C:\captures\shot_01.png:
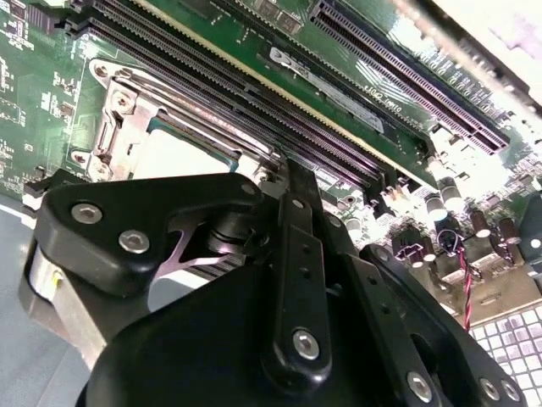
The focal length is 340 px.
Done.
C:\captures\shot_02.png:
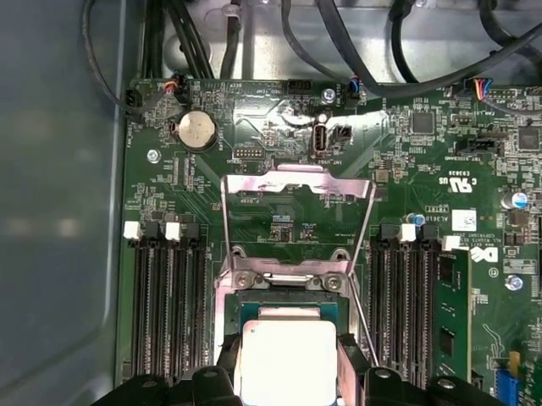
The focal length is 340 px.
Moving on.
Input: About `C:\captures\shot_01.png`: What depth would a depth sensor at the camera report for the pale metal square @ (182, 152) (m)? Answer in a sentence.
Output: The pale metal square @ (182, 152) sits about 0.151m away.
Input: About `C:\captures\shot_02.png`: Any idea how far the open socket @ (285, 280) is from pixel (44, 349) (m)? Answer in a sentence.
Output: They're about 0.106m apart.
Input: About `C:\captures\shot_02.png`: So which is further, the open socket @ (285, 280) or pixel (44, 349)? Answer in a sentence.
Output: The open socket @ (285, 280) sits farther back.
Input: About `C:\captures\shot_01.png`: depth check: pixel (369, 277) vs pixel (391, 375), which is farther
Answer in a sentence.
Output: That's pixel (369, 277).
